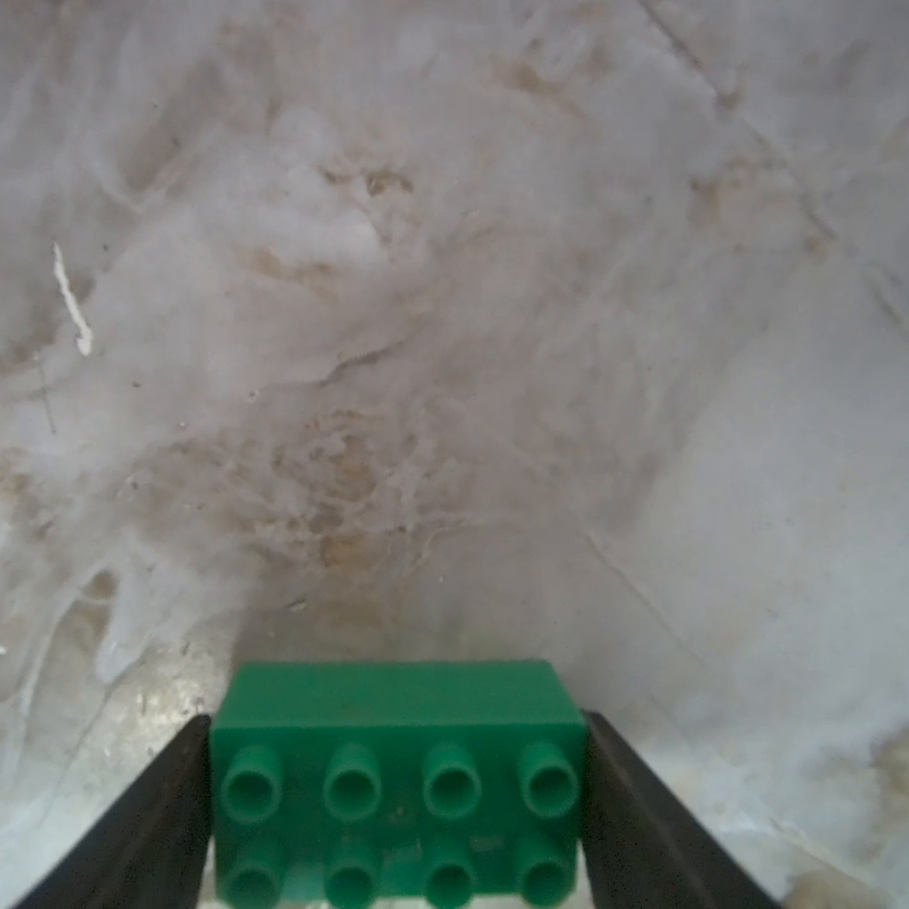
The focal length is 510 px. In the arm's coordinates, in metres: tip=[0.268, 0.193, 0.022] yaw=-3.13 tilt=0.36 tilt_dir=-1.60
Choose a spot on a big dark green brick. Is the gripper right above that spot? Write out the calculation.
Big dark green brick: pixel (394, 779)
Going straight down, the gripper lands at: (400, 742)
Gap right in the picture ≈ -0.001 m
Gap up in the picture ≈ 0.001 m
Picture right, in the arm's axes = (cos(yaw), sin(yaw)) = (cos(-3.13), sin(-3.13)) = (-1.000, -0.012)
Picture up, in the arm's axes = (-sin(yaw), cos(yaw)) = (0.012, -1.000)
Move = gap right × picture right + gap up × picture up = -0.001 × (-1.000, -0.012) + 0.001 × (0.012, -1.000) = (0.001, -0.001) m
Target = tip + move = (0.268, 0.193) + (0.001, -0.001) = (0.269, 0.192) m
Distance to move = √(0.001² + (-0.001)²) = 0.001 m
Lined up (within 0.02 m)? 0.001 < 0.02, so yes
